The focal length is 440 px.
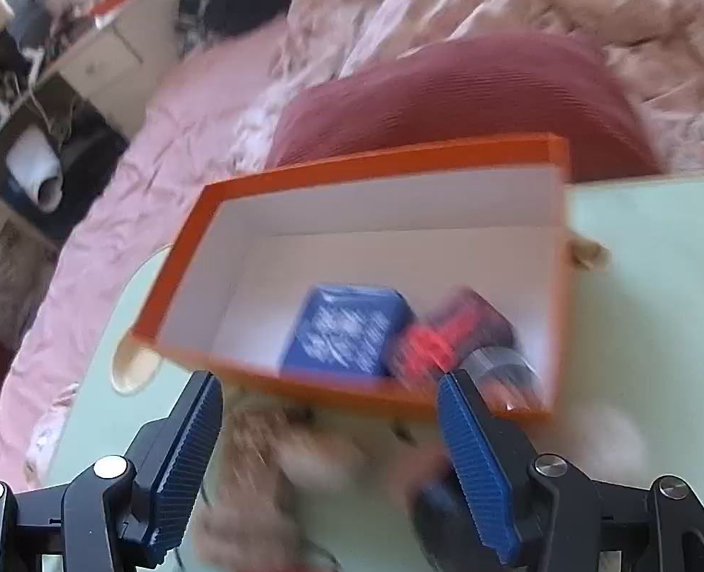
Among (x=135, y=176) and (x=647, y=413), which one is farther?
(x=135, y=176)

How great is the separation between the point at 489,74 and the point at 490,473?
269 millimetres

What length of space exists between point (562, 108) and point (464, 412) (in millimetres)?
230

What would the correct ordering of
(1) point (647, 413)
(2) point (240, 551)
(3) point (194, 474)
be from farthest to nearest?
(2) point (240, 551) → (1) point (647, 413) → (3) point (194, 474)

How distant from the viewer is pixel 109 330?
39.4 cm

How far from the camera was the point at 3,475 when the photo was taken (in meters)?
0.61

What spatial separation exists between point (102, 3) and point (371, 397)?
1586mm

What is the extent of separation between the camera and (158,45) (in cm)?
118.5

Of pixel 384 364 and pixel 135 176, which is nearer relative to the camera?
pixel 384 364

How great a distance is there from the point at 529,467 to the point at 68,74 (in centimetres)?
170.4

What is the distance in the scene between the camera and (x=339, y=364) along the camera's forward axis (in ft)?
0.74

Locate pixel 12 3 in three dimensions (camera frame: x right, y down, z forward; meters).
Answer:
(-1.448, -1.203, 1.168)

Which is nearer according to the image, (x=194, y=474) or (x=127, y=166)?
(x=194, y=474)

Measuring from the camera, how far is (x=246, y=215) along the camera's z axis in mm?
318

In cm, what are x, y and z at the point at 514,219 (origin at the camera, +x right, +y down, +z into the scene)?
(9.5, -3.8, 24.3)

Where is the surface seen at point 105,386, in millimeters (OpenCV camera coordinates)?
(-224, 95, 351)

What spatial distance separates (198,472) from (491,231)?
0.21 m

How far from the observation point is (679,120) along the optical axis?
15.33 inches

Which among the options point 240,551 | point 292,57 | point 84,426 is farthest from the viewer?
point 292,57

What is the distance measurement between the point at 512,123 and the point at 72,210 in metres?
1.71

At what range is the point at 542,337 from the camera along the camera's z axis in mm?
206

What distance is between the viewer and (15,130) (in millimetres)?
1421

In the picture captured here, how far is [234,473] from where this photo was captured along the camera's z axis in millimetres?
222
